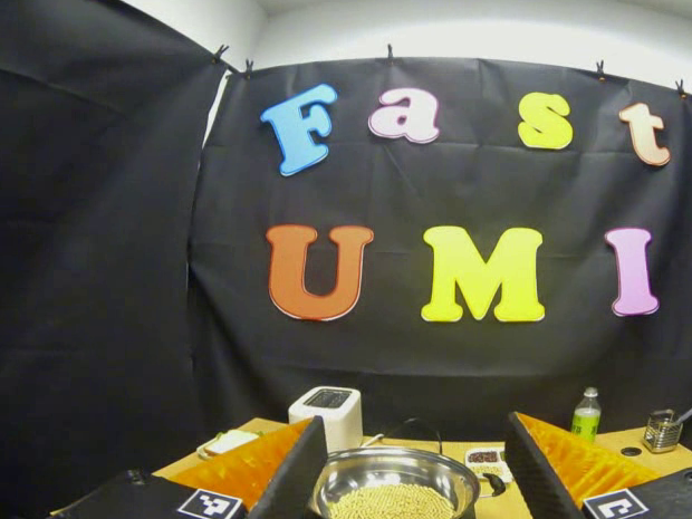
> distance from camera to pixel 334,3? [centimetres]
About 163 cm
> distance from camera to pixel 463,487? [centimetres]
About 41 cm
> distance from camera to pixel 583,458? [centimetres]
About 8 cm
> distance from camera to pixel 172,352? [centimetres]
About 93 cm
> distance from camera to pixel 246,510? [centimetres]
About 7 cm
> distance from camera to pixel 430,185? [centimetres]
About 100 cm
